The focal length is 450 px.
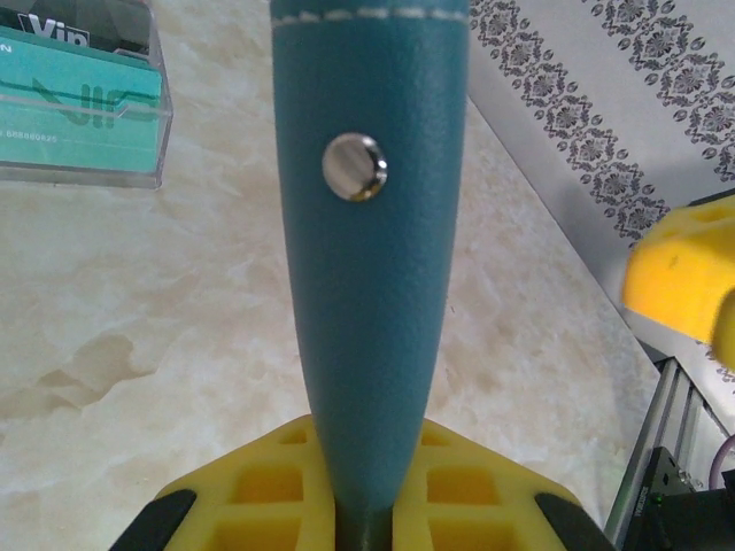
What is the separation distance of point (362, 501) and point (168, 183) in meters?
0.261

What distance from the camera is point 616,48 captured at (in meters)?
0.595

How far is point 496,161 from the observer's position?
0.604 metres

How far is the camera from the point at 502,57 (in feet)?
2.260

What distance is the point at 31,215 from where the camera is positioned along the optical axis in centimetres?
21.9

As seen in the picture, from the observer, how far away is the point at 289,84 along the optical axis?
46mm

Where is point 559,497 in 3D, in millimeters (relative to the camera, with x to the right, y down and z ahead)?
(28, 31, 63)

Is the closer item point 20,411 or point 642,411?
point 20,411

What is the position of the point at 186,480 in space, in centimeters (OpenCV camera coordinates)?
(-2.6, 3.0, 6.7)

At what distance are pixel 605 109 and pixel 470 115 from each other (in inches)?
7.39

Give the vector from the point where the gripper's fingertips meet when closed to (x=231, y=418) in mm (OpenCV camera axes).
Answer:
(-66, 37, 137)

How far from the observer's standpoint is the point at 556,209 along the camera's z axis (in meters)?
0.695

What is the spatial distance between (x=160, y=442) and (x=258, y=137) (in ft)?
0.759

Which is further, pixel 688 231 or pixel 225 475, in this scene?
pixel 688 231

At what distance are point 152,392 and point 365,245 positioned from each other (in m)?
0.204

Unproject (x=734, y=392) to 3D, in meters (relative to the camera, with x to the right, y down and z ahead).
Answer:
(0.511, 0.154, 0.609)

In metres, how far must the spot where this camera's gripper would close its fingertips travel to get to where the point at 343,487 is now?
0.030

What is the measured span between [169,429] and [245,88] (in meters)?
0.271

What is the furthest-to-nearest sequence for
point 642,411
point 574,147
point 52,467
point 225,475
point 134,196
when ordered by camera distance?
point 574,147
point 642,411
point 134,196
point 52,467
point 225,475

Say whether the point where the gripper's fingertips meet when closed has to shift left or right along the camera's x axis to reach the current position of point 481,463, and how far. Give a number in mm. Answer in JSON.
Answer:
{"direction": "right", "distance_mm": 19}

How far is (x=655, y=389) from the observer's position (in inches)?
21.88

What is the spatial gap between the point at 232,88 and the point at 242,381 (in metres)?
0.236

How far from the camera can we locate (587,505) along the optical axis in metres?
0.367

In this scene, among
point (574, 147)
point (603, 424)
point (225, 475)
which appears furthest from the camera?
point (574, 147)

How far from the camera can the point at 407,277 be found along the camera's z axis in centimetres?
4.7

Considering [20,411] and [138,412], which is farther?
[138,412]

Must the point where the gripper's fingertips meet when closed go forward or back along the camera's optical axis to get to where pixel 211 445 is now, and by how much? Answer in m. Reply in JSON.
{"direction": "forward", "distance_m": 0.125}
